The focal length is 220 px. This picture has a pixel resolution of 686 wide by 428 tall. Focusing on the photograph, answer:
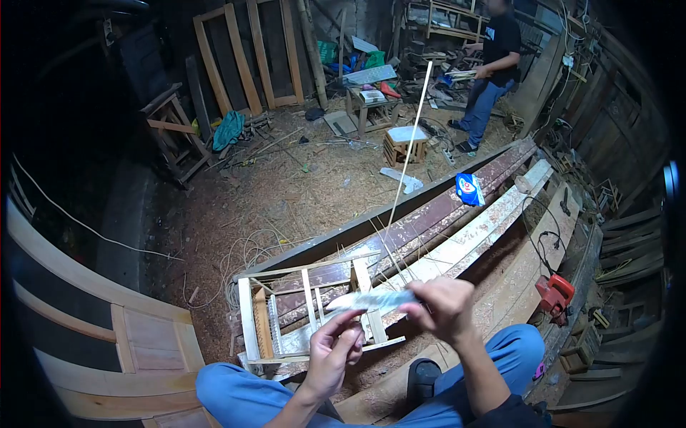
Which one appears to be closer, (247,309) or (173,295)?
(247,309)

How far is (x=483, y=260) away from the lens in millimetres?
1062

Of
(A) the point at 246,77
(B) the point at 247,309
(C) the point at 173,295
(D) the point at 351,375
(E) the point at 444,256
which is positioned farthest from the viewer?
(A) the point at 246,77

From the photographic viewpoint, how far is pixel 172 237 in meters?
1.376

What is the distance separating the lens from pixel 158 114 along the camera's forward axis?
125.8 cm

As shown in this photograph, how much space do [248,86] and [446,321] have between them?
2.608m

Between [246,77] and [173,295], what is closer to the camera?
[173,295]

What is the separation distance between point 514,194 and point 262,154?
1934 mm

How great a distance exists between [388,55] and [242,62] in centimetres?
190.6

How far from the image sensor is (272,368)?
1.711ft

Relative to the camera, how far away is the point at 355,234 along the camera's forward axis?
796 mm

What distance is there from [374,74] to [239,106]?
158.8 cm

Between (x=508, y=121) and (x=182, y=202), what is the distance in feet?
12.366

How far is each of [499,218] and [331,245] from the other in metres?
0.740

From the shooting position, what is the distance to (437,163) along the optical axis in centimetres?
171.0

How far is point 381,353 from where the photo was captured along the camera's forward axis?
869 millimetres

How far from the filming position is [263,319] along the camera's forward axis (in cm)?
51.3

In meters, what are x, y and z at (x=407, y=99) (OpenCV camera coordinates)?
(0.688, -1.266, 2.052)

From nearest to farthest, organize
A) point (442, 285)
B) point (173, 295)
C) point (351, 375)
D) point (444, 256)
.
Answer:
point (442, 285) → point (444, 256) → point (351, 375) → point (173, 295)

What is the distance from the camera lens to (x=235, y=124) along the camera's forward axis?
1782 millimetres

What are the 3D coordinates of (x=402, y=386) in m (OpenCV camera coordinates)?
(0.181, 0.531, 0.516)

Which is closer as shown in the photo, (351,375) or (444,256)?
(444,256)

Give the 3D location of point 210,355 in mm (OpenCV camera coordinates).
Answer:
(-809, 841, 945)
